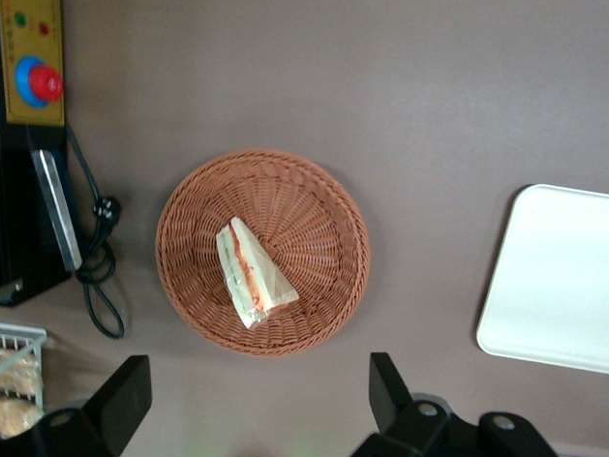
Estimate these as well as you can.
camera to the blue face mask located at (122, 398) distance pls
The camera can't see the blue face mask from here.
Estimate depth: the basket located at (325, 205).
0.527 m
